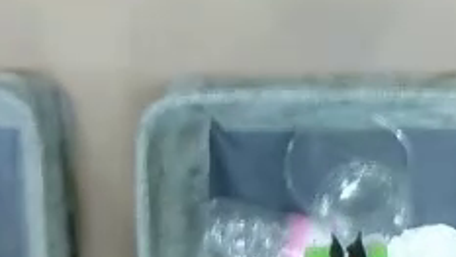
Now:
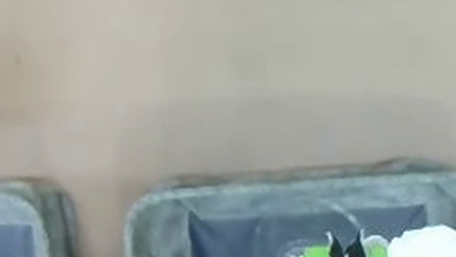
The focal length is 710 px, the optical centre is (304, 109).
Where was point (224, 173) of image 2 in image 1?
[254, 75]
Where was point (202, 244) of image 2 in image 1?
[224, 158]
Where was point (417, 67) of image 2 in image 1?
out of view
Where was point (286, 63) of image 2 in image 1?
out of view
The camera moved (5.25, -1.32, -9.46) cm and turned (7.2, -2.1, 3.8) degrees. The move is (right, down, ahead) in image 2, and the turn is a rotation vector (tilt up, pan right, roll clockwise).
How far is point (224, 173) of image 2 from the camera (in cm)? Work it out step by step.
Same point in image 1: (254, 75)
Lens distortion: small
With the camera's turn undone = (254, 75) rotated by (-7.2, 2.1, -3.8) degrees = (281, 167)
Shift in x = 281 - 224 = 57 px
Pixels from centre = 281 - 304 = -23 px
Depth = (focal length · move right - pixels from centre · move ahead) / shift = (710 · 5.25 - (-23) · (-9.46)) / 57 = (3727.5 - 217.58) / 57 = 3509.92 / 57 = 61.6 cm
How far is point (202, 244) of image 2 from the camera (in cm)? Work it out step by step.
Same point in image 1: (224, 158)
Lens distortion: small
With the camera's turn undone = (224, 158) rotated by (-7.2, 2.1, -3.8) degrees = (256, 253)
Shift in x = 256 - 202 = 54 px
Pixels from centre = 256 - 304 = -48 px
Depth = (focal length · move right - pixels from centre · move ahead) / shift = (710 · 5.25 - (-48) · (-9.46)) / 54 = (3727.5 - 454.08) / 54 = 3273.42 / 54 = 60.6 cm
